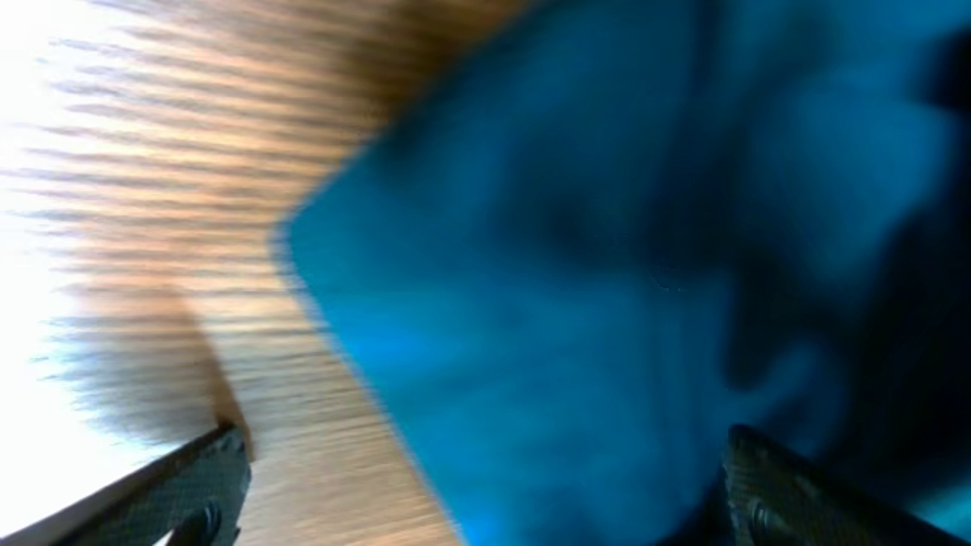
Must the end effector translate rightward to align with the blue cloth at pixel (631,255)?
yes

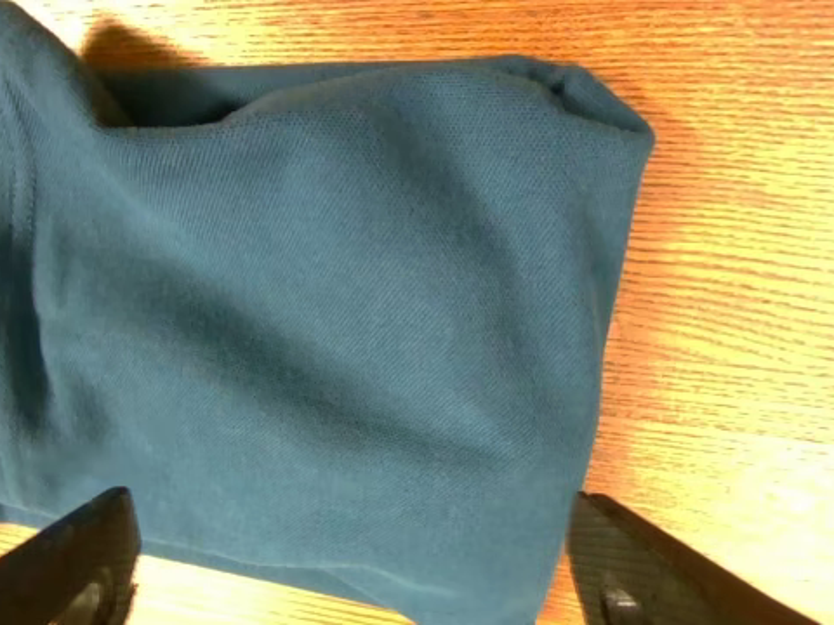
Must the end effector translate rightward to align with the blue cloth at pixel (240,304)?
no

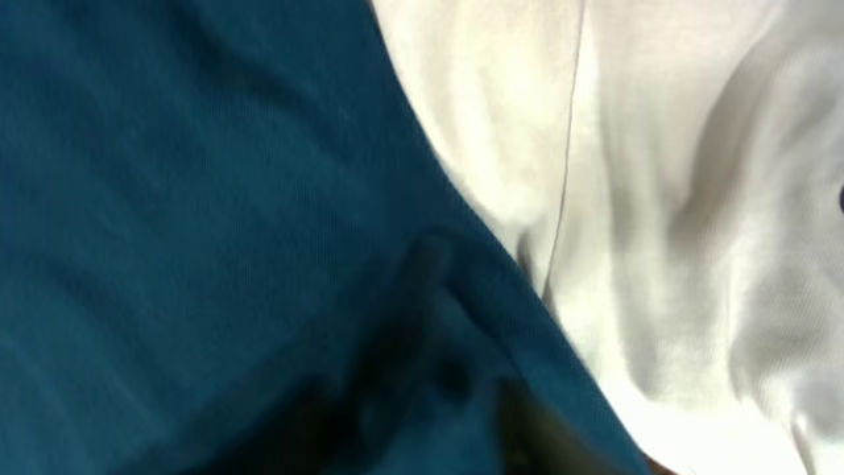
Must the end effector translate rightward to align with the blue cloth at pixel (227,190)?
no

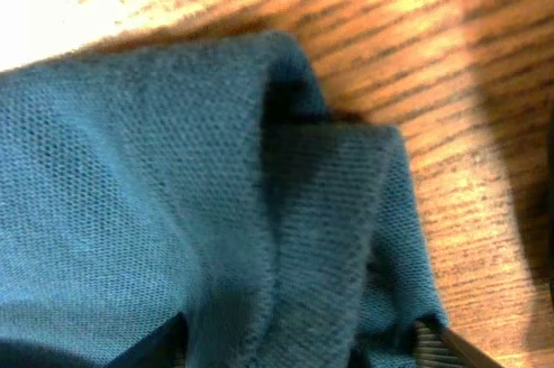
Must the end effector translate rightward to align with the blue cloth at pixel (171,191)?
no

